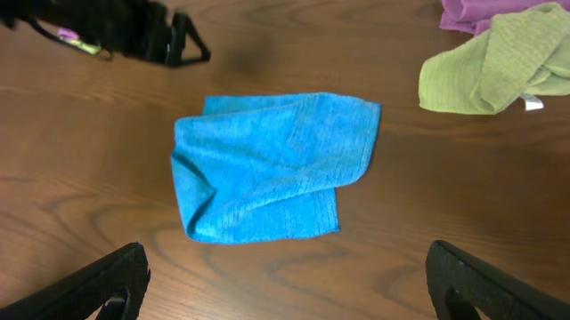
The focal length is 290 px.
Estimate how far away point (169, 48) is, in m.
0.33
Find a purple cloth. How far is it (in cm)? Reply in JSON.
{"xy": [468, 13], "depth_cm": 44.2}
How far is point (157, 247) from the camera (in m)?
0.42
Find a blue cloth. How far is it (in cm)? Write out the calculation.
Position in the image: (272, 149)
Edge pixels: (172, 172), (367, 165)
Span in the image = sqrt((367 - 172)**2 + (172 - 165)**2) = 195 px
Actual span ~ 29.1 cm
Distance = focal length * actual span / span in the image = 290 * 29.1 / 195 = 43.3 cm
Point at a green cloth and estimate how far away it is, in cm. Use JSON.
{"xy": [511, 62], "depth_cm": 38.0}
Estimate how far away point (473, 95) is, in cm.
40.8
